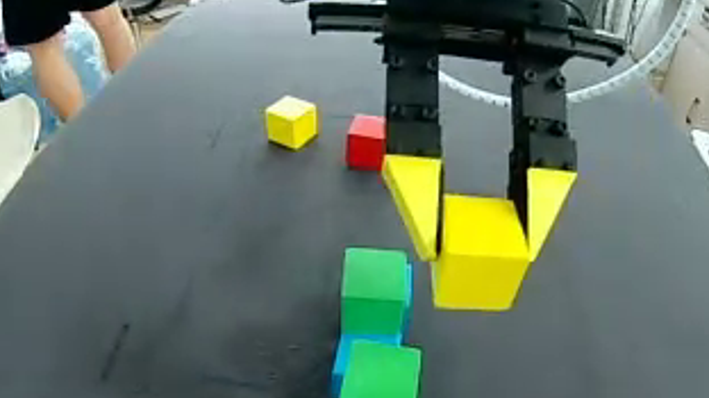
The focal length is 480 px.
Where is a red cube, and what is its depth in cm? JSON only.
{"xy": [366, 130], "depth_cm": 35.3}
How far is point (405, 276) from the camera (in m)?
0.23
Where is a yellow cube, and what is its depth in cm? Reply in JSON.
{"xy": [482, 262], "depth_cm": 16.1}
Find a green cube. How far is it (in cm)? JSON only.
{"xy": [382, 376], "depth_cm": 19.4}
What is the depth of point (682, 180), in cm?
37.4
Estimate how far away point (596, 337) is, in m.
0.27
